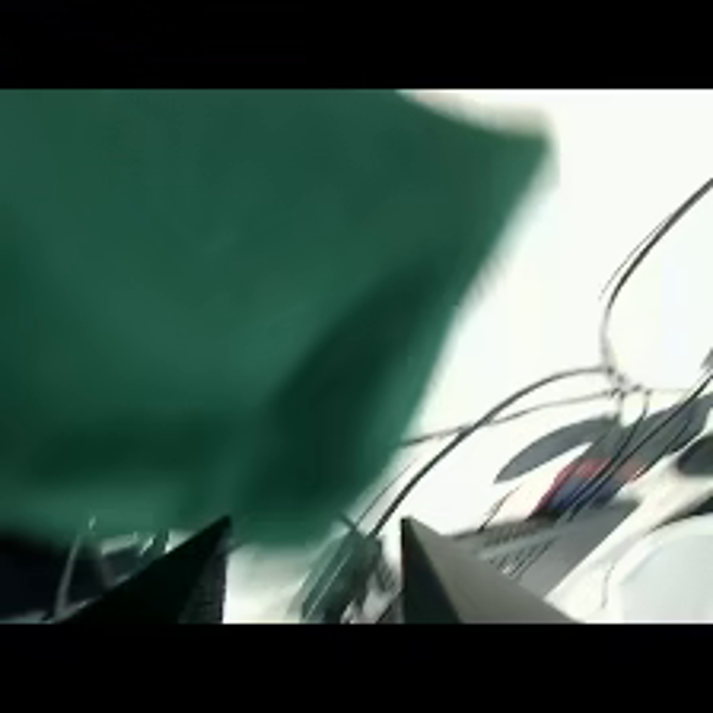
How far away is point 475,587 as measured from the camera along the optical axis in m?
0.15

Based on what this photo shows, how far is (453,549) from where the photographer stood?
170mm

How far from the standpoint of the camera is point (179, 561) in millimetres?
160

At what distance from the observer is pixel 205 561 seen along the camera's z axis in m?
0.16

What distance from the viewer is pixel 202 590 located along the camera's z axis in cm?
15.8

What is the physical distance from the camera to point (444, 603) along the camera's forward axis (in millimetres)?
153

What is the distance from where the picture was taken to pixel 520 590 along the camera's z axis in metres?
0.15

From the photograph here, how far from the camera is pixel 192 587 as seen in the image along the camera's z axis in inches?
5.91
